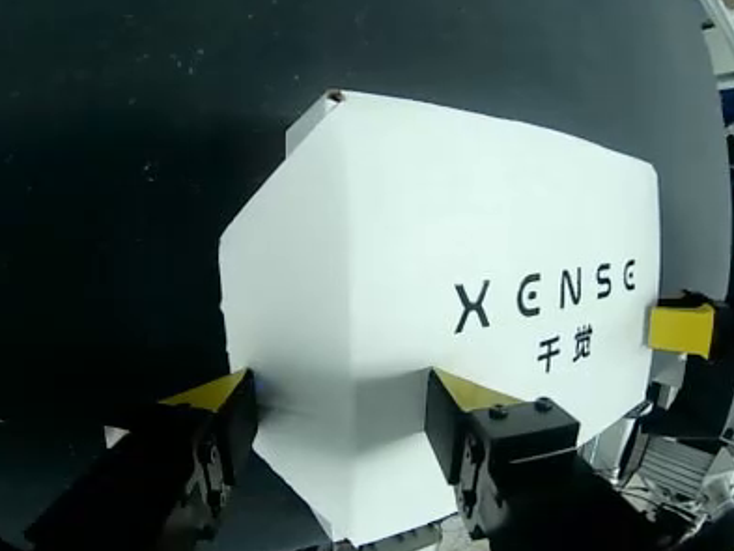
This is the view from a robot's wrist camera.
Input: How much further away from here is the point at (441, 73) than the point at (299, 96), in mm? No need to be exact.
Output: 25 mm
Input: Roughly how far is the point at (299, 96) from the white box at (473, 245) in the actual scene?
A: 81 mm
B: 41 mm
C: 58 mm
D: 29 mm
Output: A: 81 mm
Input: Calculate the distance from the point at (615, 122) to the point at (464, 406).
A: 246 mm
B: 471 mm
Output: A: 246 mm
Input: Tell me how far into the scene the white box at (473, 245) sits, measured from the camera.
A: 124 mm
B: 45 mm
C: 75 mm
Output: A: 124 mm
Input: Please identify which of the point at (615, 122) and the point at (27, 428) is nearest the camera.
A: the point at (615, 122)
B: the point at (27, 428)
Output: B: the point at (27, 428)
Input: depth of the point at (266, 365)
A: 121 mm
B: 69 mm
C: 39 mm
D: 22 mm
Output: A: 121 mm
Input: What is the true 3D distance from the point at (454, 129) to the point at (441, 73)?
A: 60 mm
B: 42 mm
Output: A: 60 mm
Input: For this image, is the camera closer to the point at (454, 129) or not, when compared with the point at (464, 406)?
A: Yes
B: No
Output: B: No
